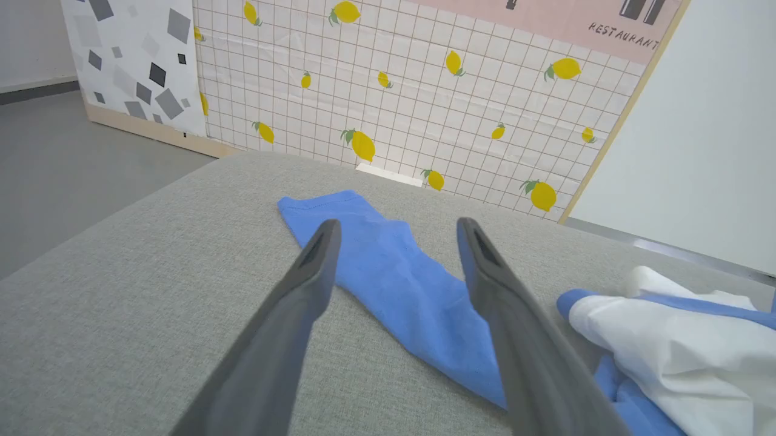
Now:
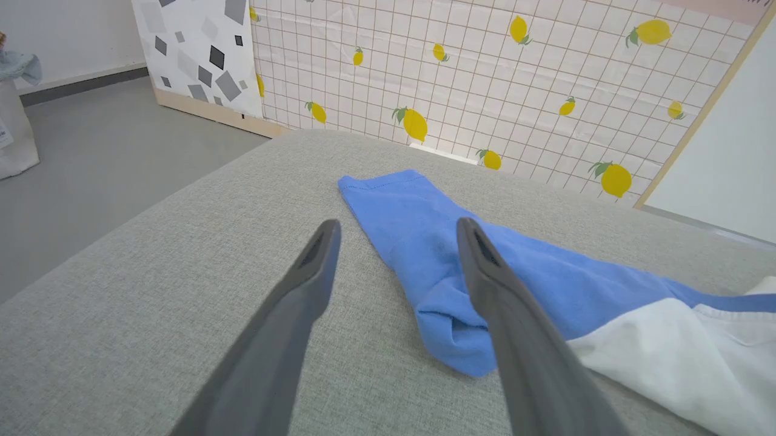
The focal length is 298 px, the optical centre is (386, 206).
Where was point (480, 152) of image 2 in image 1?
[424, 172]
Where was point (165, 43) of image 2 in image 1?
[100, 58]
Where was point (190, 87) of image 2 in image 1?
[127, 104]
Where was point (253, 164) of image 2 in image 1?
[193, 186]
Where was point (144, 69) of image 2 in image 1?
[75, 83]
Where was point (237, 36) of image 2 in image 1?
[181, 54]
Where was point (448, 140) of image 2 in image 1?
[394, 160]
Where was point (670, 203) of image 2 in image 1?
[591, 215]
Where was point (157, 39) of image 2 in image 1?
[92, 53]
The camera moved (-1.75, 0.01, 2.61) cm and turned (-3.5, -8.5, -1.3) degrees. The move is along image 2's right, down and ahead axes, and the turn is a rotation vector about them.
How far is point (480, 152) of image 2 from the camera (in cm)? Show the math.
Match in image 1: (424, 172)
Lens distortion: small
Corrected for the turn = (424, 172) rotated by (3.5, 8.5, 1.3) degrees = (472, 153)
Shift in x = 472 - 480 = -8 px, too small to triangulate
Estimated depth: about 91.1 cm
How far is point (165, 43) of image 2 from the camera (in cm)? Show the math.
Match in image 1: (100, 58)
Lens distortion: too large to triangulate
Estimated depth: about 107.6 cm
